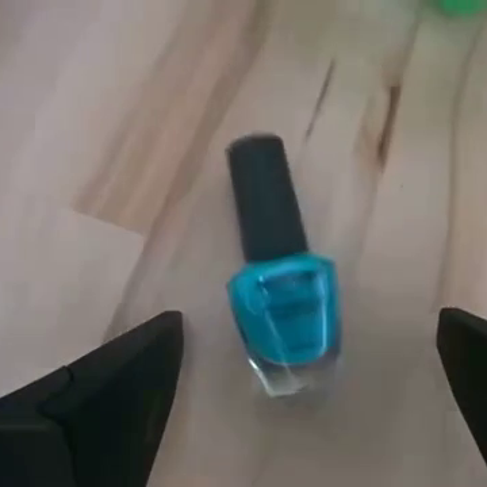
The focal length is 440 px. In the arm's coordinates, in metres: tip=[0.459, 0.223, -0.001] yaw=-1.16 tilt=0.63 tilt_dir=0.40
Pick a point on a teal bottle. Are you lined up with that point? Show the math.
Teal bottle: pixel (283, 291)
Going straight down, the gripper lands at: (316, 324)
Offset right in the image ~ -0.009 m
Offset up in the image ~ 0.007 m
Image right, in the arm's axes = (cos(yaw), sin(yaw)) = (cos(-1.16), sin(-1.16)) = (0.399, -0.917)
Image up, in the arm's axes = (-sin(yaw), cos(yaw)) = (0.917, 0.399)
Move = offset right * image right + offset up * image up = -0.009 * (0.399, -0.917) + 0.007 * (0.917, 0.399) = (0.003, 0.011) m
Goal = tip + move = (0.459, 0.223) + (0.003, 0.011) = (0.462, 0.234) m
Distance to move = sqrt(0.003**2 + 0.011**2) = 0.011 m
Lined up (within 0.02 m)? 0.011 < 0.02, so yes
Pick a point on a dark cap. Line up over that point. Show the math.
Dark cap: pixel (265, 198)
Going straight down, the gripper lands at: (316, 324)
Offset right in the image ~ -0.012 m
Offset up in the image ~ 0.032 m
Image right, in the arm's axes = (cos(yaw), sin(yaw)) = (cos(-1.16), sin(-1.16)) = (0.399, -0.917)
Image up, in the arm's axes = (-sin(yaw), cos(yaw)) = (0.917, 0.399)
Move = offset right * image right + offset up * image up = -0.012 * (0.399, -0.917) + 0.032 * (0.917, 0.399) = (0.025, 0.024) m
Goal = tip + move = (0.459, 0.223) + (0.025, 0.024) = (0.484, 0.247) m
Distance to move = sqrt(0.025**2 + 0.024**2) = 0.035 m
Lined up before moving (within 0.02 m)? 0.035 >= 0.02, so no
